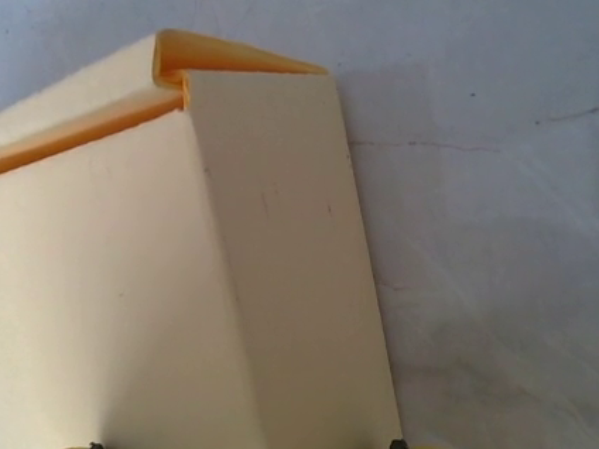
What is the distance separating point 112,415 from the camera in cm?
8.5

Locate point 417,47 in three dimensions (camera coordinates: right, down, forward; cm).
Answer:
(1.8, -2.8, 9.2)

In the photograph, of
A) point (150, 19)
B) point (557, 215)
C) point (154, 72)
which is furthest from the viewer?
point (150, 19)

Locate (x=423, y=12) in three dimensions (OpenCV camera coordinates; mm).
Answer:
(19, -33, 91)

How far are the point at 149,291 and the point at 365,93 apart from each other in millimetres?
50

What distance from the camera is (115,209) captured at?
76mm

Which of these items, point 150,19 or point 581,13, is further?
point 150,19

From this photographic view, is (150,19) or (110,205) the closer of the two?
(110,205)

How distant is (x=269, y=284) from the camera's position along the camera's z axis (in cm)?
7.4

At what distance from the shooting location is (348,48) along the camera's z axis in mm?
98

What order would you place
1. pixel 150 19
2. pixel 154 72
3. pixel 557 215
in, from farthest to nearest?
pixel 150 19 → pixel 557 215 → pixel 154 72

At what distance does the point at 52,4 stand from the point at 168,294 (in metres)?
0.098

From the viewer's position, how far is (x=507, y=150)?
8.8 cm

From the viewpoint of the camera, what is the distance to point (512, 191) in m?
0.088

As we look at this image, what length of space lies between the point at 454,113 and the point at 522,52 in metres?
0.012

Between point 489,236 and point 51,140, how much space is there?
0.069 metres

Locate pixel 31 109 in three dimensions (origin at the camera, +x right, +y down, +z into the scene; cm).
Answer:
(-4.0, -1.7, 8.1)

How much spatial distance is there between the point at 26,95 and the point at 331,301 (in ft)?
0.362

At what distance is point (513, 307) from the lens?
91 mm

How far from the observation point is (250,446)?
70 millimetres

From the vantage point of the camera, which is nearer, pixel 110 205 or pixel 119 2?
pixel 110 205

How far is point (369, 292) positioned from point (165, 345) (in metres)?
0.037

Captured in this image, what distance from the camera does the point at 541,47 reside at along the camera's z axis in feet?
0.274
